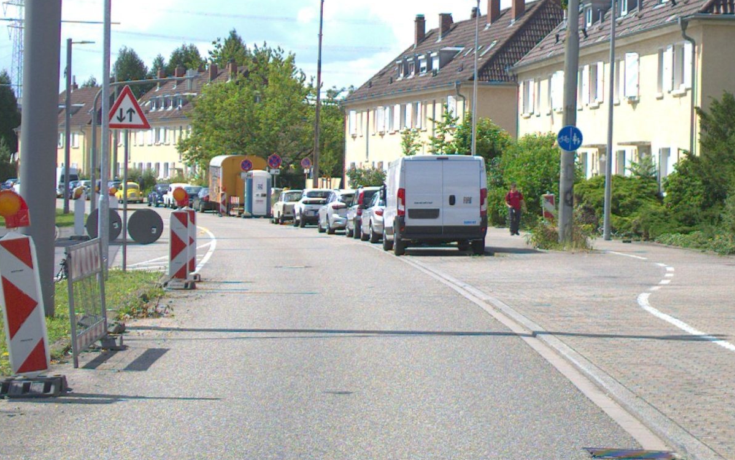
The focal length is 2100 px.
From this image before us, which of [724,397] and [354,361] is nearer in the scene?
[724,397]

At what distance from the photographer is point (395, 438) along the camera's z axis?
1274 centimetres

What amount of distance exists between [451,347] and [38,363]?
4.13 meters

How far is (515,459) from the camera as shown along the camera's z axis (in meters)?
11.7

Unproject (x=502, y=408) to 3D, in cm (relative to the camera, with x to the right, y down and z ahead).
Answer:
(94, 123, 1460)

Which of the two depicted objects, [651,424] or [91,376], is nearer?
[651,424]

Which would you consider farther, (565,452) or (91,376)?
(91,376)

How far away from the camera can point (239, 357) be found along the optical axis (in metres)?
19.3

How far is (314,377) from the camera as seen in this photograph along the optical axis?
55.6ft

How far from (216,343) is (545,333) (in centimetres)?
339

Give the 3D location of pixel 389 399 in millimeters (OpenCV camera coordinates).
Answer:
(163, 1210, 15127)

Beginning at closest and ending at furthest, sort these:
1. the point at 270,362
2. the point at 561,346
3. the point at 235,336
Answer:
the point at 270,362
the point at 561,346
the point at 235,336

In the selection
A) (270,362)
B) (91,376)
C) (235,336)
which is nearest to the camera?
(91,376)

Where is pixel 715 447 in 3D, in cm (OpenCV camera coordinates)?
(202, 125, 1219)

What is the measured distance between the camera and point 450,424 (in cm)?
1356

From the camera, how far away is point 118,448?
40.8 ft

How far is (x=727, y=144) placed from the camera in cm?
5422

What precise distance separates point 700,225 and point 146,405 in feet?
130

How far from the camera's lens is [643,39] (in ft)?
215

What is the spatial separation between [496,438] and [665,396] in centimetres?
275

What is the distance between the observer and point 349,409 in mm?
14338

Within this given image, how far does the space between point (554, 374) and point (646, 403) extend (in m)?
2.49

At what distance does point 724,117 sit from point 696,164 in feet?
4.77
